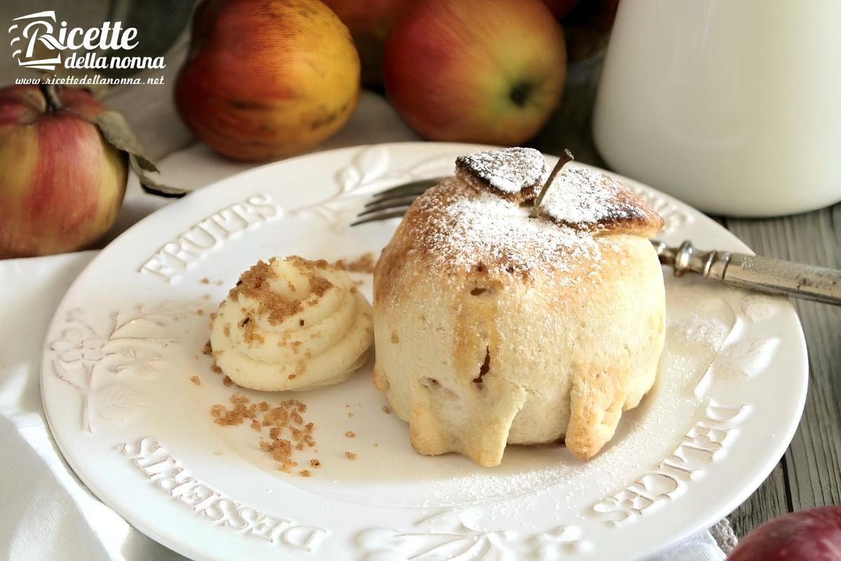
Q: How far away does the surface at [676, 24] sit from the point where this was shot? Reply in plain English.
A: Estimated at 47.8 centimeters.
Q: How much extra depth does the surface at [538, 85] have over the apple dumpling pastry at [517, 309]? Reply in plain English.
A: Just about 14.8 centimeters.
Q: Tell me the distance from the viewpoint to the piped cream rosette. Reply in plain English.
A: It's 42.2 centimeters away.
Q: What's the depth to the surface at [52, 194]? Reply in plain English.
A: Its depth is about 46.0 centimeters.
